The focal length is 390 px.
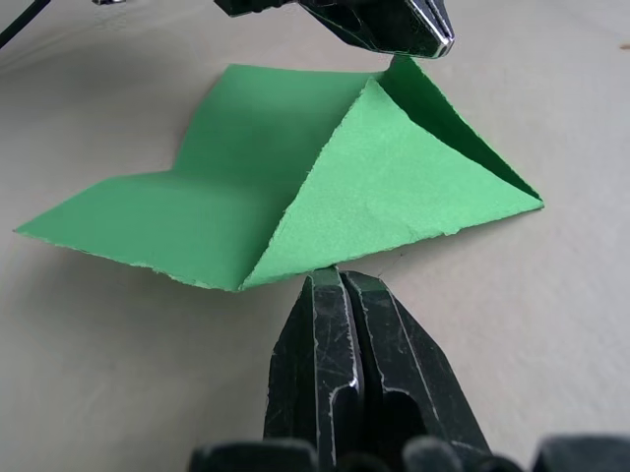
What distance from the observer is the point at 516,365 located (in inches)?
4.13

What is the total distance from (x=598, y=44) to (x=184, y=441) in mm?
232

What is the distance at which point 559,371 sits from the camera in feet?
0.334

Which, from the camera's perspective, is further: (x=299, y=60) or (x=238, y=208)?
(x=299, y=60)

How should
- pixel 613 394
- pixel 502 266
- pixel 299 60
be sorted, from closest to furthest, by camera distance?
pixel 613 394, pixel 502 266, pixel 299 60

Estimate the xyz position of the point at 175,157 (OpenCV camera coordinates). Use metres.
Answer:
(-0.063, -0.034, 0.172)

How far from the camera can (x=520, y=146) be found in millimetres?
144

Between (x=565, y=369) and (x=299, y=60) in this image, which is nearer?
(x=565, y=369)

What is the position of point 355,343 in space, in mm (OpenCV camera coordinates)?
(7, 19, 66)

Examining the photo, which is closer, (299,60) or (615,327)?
(615,327)

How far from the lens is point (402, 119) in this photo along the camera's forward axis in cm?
13.4

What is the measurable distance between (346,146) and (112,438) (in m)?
0.109

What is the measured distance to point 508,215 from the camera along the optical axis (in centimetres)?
12.9

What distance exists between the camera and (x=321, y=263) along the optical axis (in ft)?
0.322

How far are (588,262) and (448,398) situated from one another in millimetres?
87

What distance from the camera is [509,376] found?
0.104m

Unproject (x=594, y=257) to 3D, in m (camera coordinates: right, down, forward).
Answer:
(0.086, 0.007, 0.117)

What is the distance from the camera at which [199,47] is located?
21.9 centimetres

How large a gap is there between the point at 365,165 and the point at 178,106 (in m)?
0.117

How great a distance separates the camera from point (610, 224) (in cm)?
12.3

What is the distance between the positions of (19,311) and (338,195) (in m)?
0.119

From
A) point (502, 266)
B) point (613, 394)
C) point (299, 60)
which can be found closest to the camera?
point (613, 394)

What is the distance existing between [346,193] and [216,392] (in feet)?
0.222
